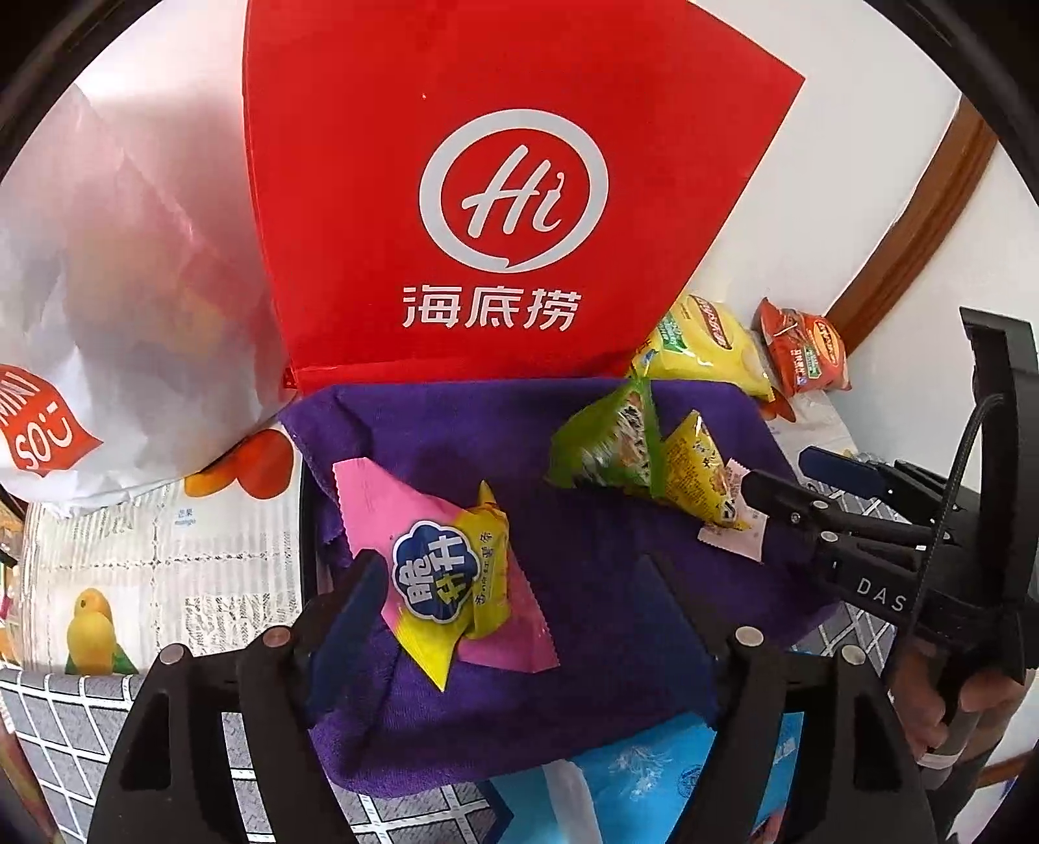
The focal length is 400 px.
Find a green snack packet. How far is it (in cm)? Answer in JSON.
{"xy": [608, 443], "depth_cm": 21.2}
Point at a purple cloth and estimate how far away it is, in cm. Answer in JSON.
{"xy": [395, 737], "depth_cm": 14.2}
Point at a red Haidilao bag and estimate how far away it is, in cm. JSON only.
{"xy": [488, 189], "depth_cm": 13.9}
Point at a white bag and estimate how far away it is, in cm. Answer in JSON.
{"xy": [178, 376], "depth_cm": 14.4}
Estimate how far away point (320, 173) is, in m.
0.112
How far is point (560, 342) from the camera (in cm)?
22.8
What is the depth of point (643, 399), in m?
0.215
